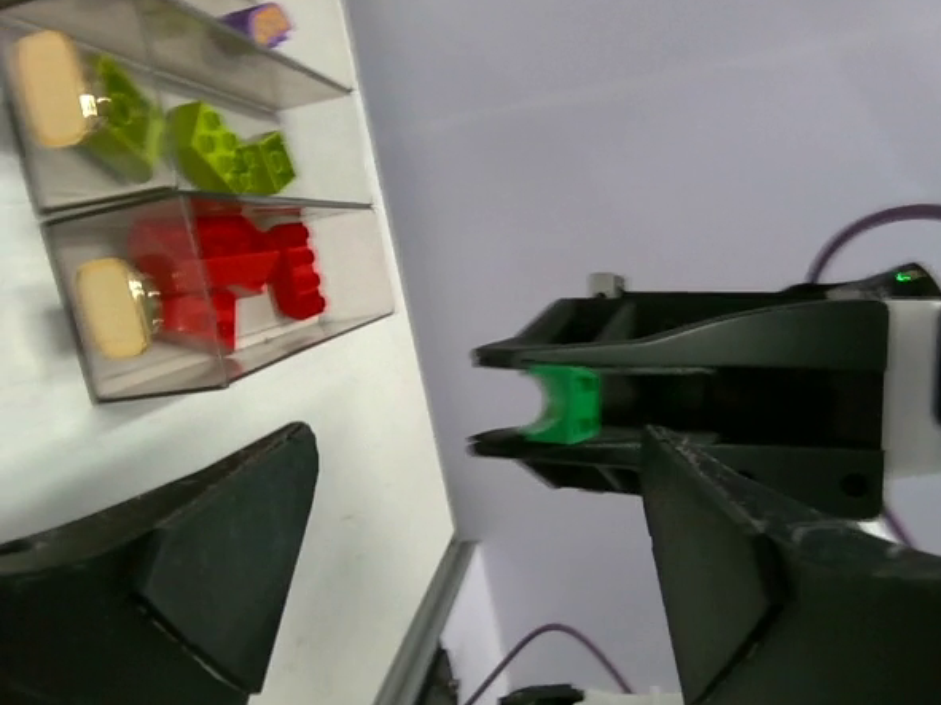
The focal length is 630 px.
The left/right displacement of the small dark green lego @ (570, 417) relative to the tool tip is 24 millimeters right.
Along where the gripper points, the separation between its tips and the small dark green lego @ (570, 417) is 8 millimeters.
